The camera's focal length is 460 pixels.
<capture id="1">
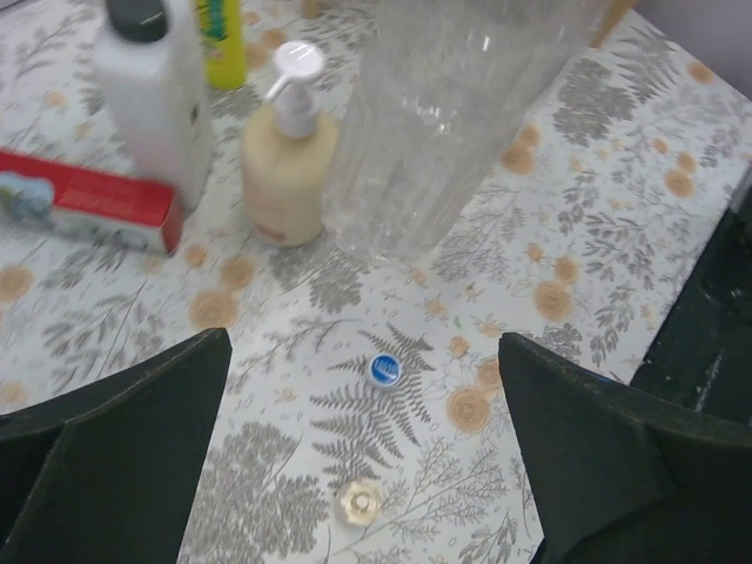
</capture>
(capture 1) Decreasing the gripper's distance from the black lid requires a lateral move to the left.
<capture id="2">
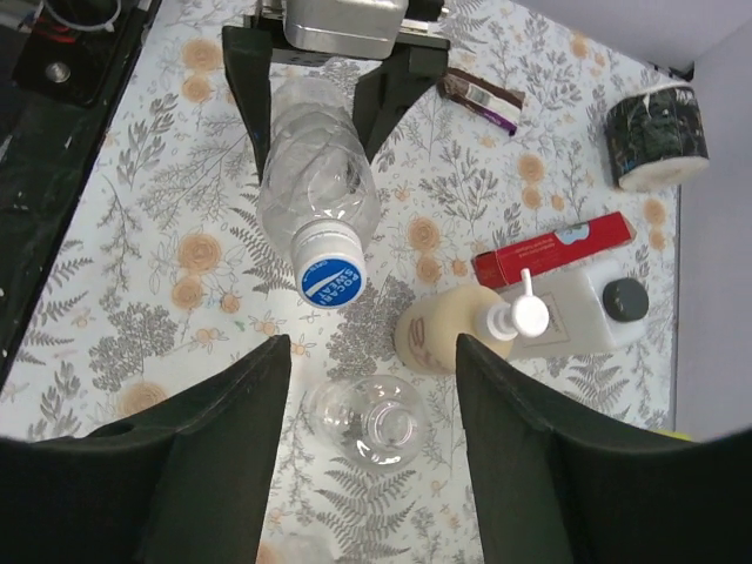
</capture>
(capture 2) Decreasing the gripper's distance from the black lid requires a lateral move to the right.
